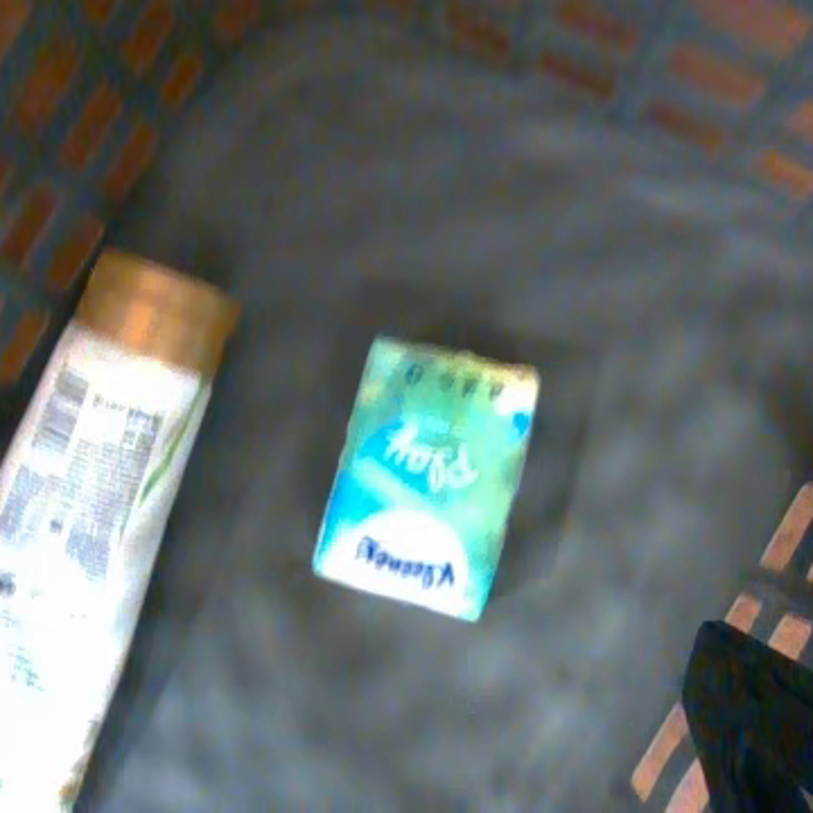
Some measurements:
Q1. If I rotate the picture 90 degrees clockwise, is the gripper above or below the white tube?
A1. below

Q2. With columns numbered from the right edge, is the column shift that would bring the white tube to the centre negative or positive?
A2. negative

